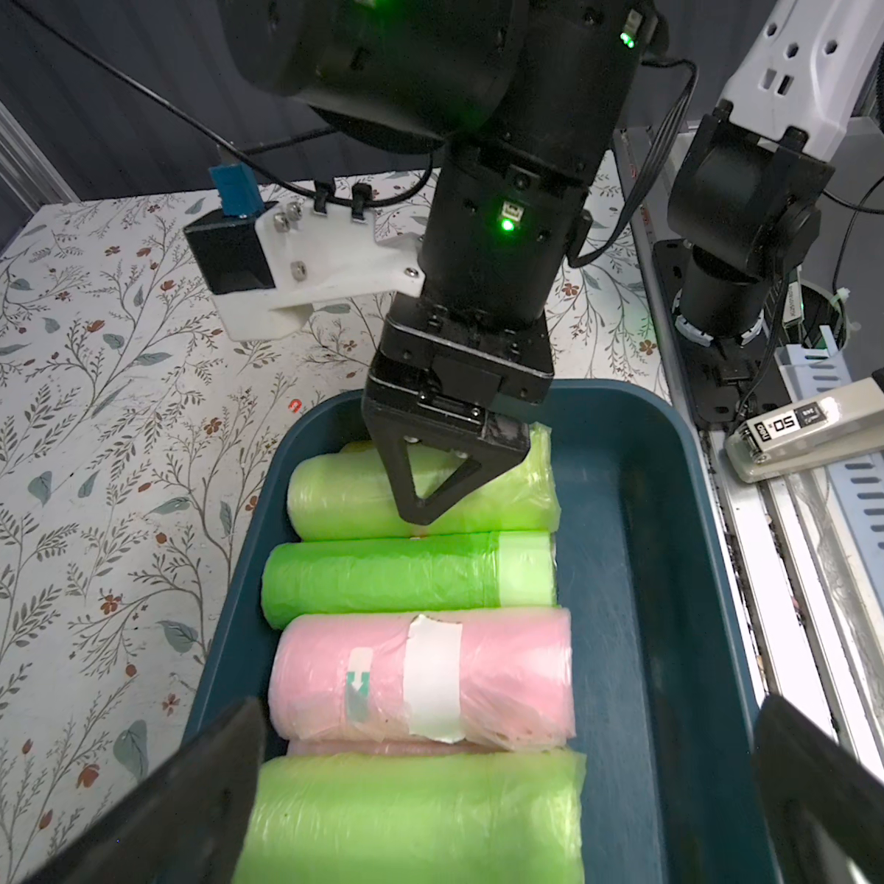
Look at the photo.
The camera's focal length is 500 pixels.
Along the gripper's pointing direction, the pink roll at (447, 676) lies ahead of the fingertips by 8.0 centimeters.
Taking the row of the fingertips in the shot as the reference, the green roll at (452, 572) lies above it.
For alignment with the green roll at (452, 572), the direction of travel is left.
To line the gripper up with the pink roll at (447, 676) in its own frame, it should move 2.3 centimeters left and 8.7 centimeters down.
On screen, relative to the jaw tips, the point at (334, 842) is lower.
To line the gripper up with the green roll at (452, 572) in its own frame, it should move 2.5 centimeters left and 7.5 centimeters down.
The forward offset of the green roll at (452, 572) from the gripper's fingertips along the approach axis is 12.6 centimeters.
